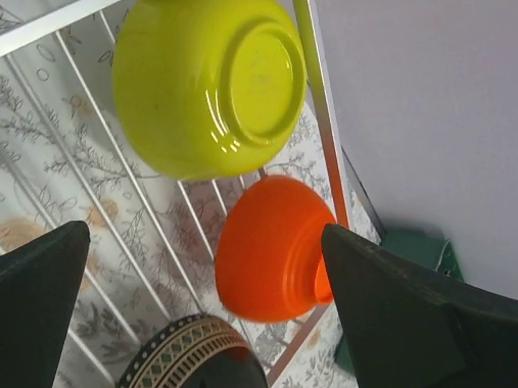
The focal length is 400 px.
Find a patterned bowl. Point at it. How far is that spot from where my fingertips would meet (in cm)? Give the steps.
Where the fingertips would meet: pixel (203, 232), depth ≈ 14.9 cm
Patterned bowl: pixel (196, 375), depth ≈ 22.0 cm
Forward = object depth - fingertip depth = 22.0 - 14.9 = 7.1 cm
Right of the fingertips ≈ -0.5 cm
Down from the fingertips ≈ 8.7 cm
Total distance = sqrt(forward^2 + right^2 + down^2) = sqrt(7.1^2 + (-0.5)^2 + 8.7^2) = 11.2 cm
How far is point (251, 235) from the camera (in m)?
0.257
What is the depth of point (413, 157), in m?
0.438
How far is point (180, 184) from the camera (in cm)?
29.2
